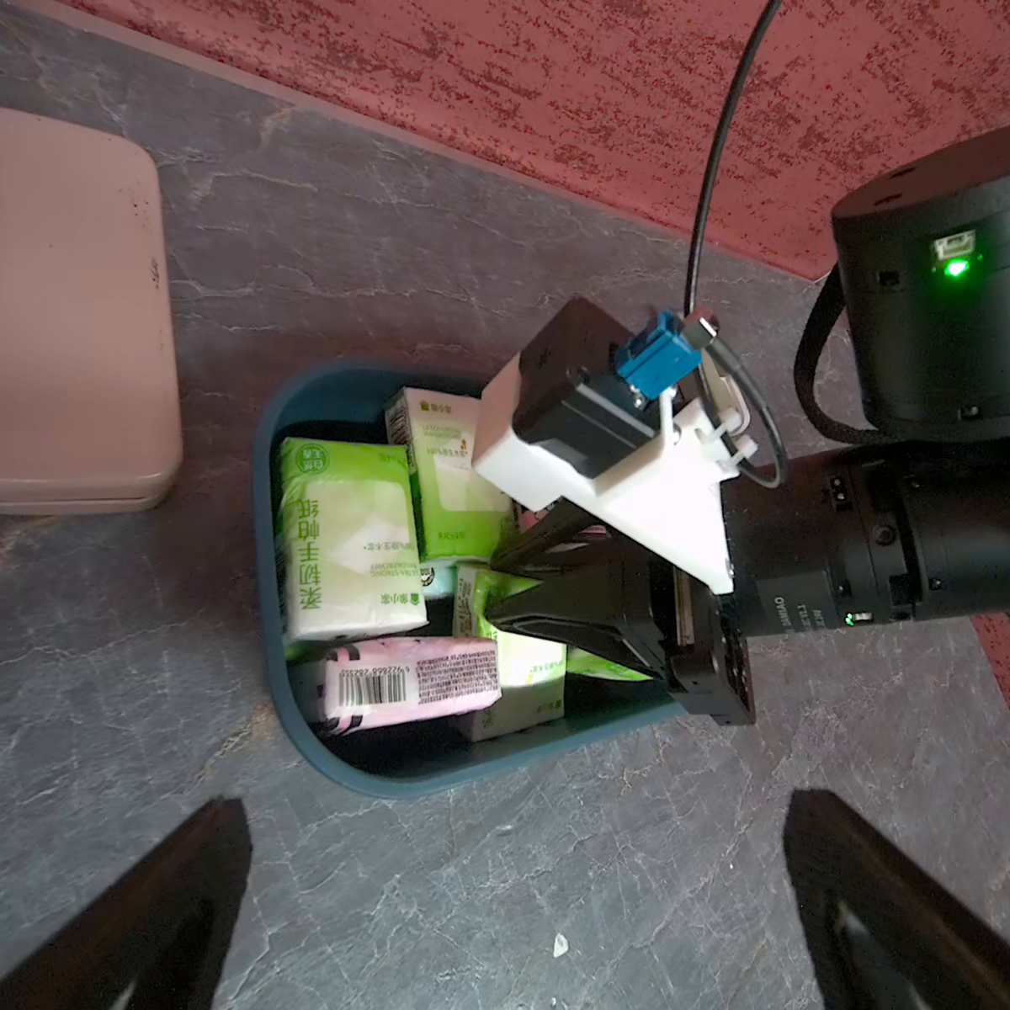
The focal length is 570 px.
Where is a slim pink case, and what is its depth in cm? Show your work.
Location: (59, 305)
Edges: (64, 121), (64, 514)
Size in pixels = 514 - 121 = 393 px
Physical size ≈ 16.5 cm
Depth = focal length · physical size / size in pixels = 570 · 16.5 / 393 = 23.9 cm
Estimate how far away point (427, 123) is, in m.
0.444
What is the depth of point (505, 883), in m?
0.263
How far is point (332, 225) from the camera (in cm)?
34.5
